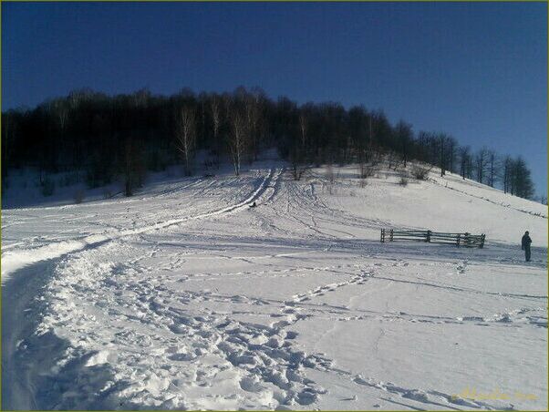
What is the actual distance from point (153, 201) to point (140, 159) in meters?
13.8

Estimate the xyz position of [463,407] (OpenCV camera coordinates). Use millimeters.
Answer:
(2924, 3121, 5414)

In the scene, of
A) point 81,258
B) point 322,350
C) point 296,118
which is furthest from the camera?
point 296,118

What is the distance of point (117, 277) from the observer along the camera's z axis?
1220cm

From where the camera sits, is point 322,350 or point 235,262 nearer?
point 322,350

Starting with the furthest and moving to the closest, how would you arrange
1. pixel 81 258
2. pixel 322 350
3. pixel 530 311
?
pixel 81 258 → pixel 530 311 → pixel 322 350

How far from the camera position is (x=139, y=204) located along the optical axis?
120ft

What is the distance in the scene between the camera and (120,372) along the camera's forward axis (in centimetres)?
555

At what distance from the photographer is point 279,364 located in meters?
6.52

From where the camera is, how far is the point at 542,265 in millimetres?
18484

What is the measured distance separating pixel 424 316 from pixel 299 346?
4231mm

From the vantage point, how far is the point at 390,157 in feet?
219

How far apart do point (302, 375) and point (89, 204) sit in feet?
117

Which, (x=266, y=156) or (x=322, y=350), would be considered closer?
(x=322, y=350)

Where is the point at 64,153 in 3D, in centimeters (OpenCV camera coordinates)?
(-4079, -1018, 6800)

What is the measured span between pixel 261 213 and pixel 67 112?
6067 cm

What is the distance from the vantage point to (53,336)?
22.4 ft

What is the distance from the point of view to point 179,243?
781 inches

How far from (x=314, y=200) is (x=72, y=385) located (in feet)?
127

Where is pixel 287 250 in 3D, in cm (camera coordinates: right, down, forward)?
(76, 254, 2014)

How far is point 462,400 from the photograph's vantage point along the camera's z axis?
220 inches

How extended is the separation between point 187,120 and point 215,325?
52.2m

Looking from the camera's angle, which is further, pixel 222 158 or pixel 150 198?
pixel 222 158
